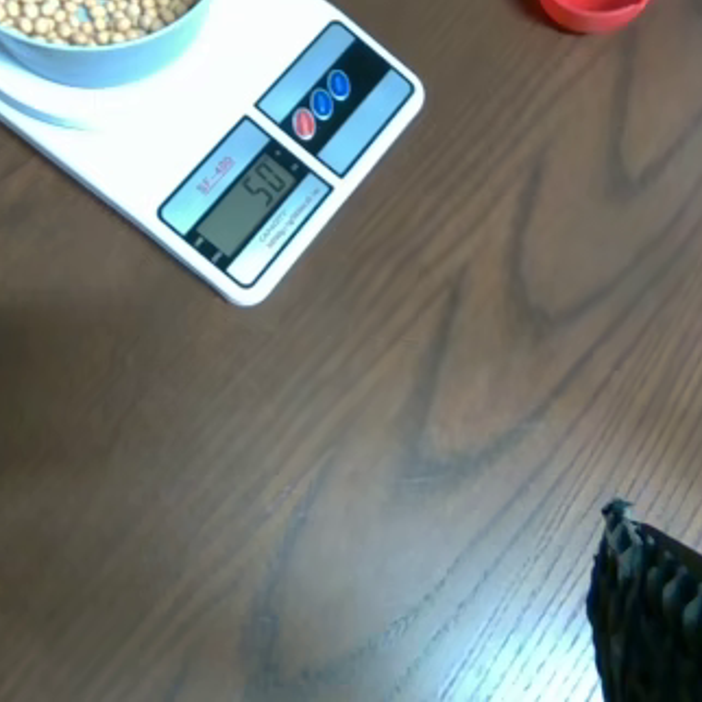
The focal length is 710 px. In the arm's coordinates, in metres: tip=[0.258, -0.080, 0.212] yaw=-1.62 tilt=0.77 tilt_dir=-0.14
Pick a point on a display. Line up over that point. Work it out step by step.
Display: at (267, 182)
Spot straight below the gripper: (232, 544)
Offset right in the picture ≈ 0.011 m
Offset up in the picture ≈ 0.164 m
Picture right, in the arm's axes = (cos(yaw), sin(yaw)) = (cos(-1.62), sin(-1.62)) = (-0.049, -0.999)
Picture up, in the arm's axes = (-sin(yaw), cos(yaw)) = (0.999, -0.049)
Move = offset right × picture right + offset up × picture up = 0.011 × (-0.049, -0.999) + 0.164 × (0.999, -0.049) = (0.163, -0.019) m
Target = tip + move = (0.258, -0.080) + (0.163, -0.019) = (0.421, -0.099) m
Distance to move = √(0.163² + (-0.019)²) = 0.164 m
Lined up before moving (within 0.02 m)? 0.164 ≥ 0.02, so no
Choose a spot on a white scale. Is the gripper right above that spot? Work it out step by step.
White scale: at (184, 144)
Spot straight below the gripper: (232, 544)
Offset right in the picture ≈ -0.029 m
Offset up in the picture ≈ 0.177 m
Picture right, in the arm's axes = (cos(yaw), sin(yaw)) = (cos(-1.62), sin(-1.62)) = (-0.049, -0.999)
Picture up, in the arm's axes = (-sin(yaw), cos(yaw)) = (0.999, -0.049)
Move = offset right × picture right + offset up × picture up = -0.029 × (-0.049, -0.999) + 0.177 × (0.999, -0.049) = (0.178, 0.020) m
Target = tip + move = (0.258, -0.080) + (0.178, 0.020) = (0.436, -0.060) m
Distance to move = √(0.178² + 0.020²) = 0.179 m
Lined up (within 0.02 m)? 0.179 ≥ 0.02, so no
